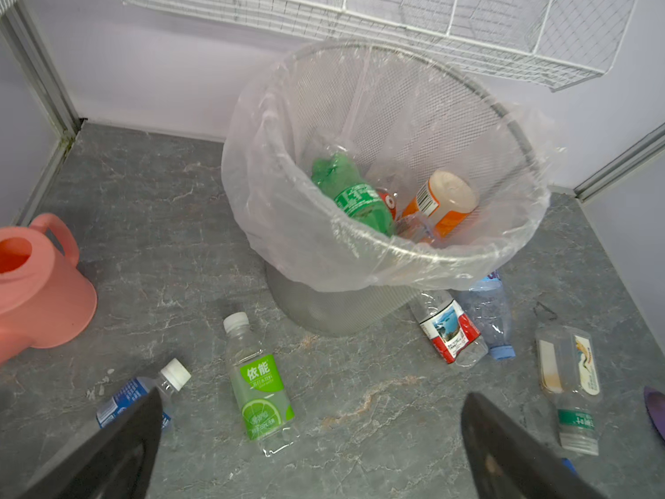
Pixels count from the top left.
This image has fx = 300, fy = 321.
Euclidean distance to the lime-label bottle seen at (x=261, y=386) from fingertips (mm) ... 280
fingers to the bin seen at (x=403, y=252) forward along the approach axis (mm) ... 119
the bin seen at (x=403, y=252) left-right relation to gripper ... right
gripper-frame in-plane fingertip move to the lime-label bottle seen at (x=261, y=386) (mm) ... left by 47 and down by 210
